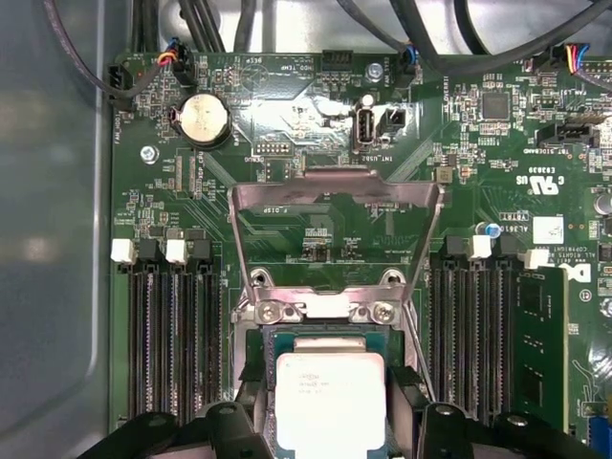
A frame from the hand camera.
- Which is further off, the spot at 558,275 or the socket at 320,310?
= socket at 320,310
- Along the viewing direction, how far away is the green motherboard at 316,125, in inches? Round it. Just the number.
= 6
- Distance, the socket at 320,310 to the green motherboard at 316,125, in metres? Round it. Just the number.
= 0.08
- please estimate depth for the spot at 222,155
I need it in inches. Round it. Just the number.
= 6
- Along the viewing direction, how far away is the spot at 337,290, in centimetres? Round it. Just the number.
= 16
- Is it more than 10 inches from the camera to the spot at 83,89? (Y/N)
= N
